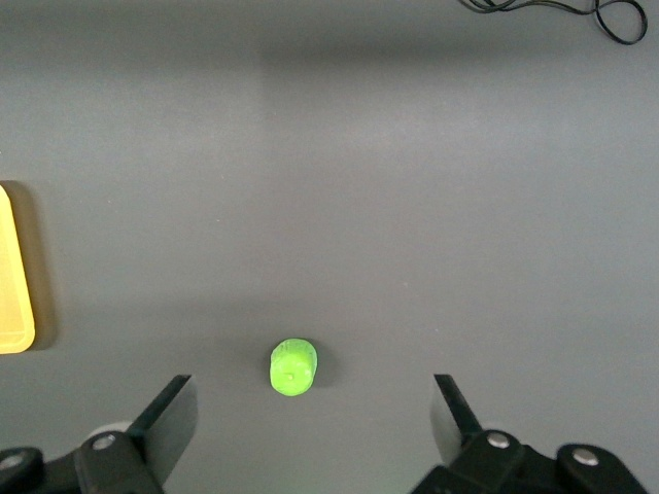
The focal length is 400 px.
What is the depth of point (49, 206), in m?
0.588
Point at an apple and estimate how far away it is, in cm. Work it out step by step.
Pixel: (293, 366)
Opposite edges: (293, 338), (293, 396)
Size in pixels = 396 - 338 = 58 px
Physical size ≈ 8.4 cm
Distance from the camera = focal length · physical size / size in pixels = 400 · 8.4 / 58 = 57.9 cm
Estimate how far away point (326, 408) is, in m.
0.632
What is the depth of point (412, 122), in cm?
55.7
